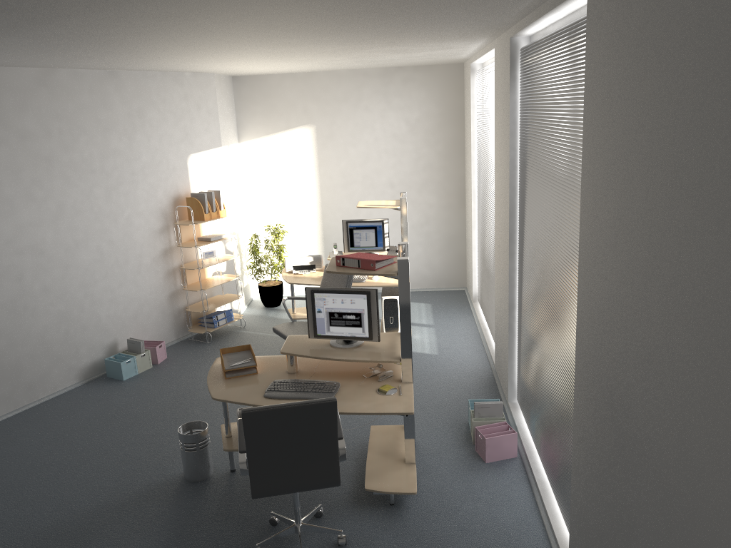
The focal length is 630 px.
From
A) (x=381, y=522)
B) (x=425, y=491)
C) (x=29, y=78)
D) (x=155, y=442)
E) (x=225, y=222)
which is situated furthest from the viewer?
(x=225, y=222)

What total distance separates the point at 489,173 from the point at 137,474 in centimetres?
425

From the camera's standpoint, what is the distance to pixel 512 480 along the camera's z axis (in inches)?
169

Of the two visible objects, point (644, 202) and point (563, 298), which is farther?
point (563, 298)

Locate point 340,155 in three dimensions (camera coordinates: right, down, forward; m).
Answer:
(-0.34, -1.57, 8.43)

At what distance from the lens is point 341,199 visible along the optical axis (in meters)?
8.57

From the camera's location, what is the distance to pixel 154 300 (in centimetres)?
698

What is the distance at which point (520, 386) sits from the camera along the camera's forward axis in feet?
16.7

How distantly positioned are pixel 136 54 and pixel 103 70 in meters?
1.48

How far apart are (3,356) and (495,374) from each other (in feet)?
14.5

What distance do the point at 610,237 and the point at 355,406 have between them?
1.97m

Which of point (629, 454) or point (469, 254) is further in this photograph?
point (469, 254)

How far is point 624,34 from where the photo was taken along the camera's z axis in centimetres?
222

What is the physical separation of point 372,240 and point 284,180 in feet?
6.94

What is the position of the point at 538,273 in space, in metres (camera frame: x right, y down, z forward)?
(1.15, 0.00, 4.19)

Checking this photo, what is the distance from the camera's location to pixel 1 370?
5564 millimetres

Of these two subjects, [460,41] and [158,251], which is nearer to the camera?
[460,41]

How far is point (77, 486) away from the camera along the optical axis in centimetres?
449

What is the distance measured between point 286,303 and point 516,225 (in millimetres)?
4350

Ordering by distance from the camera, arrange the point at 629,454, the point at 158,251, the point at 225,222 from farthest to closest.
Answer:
the point at 225,222, the point at 158,251, the point at 629,454

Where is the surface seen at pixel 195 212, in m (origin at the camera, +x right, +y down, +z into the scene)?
(-1.90, -0.68, 7.07)

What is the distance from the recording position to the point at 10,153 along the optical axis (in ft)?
17.9

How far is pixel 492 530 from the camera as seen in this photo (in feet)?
12.4
